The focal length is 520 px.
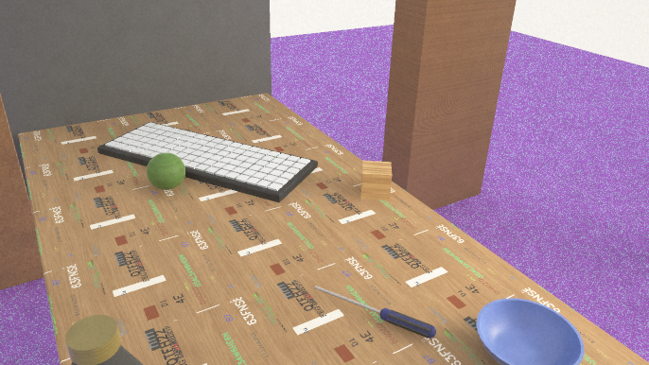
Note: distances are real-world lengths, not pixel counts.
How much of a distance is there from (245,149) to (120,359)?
582mm

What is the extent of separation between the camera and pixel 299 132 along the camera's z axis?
3.294 ft

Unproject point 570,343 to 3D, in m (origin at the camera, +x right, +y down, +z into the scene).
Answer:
(0.245, 0.160, 0.520)

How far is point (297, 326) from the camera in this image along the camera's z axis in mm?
560

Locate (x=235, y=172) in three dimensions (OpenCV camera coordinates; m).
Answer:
(-0.141, -0.016, 0.825)

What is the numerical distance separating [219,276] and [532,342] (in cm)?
35.5

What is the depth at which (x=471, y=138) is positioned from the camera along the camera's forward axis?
91.35 inches

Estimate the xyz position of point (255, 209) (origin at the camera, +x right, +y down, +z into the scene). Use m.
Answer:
(-0.100, 0.039, 0.760)

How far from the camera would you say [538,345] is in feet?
1.767

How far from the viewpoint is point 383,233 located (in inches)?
28.17

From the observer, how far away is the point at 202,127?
3.334 feet

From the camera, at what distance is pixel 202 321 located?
0.563 meters

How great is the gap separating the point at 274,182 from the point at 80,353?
0.494m

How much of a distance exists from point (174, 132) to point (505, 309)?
650 mm

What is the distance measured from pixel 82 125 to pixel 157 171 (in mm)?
342

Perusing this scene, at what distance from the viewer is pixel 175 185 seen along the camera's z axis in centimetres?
78.8

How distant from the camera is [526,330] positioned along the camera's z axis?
0.554m

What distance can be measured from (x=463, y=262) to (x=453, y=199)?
183.5 cm
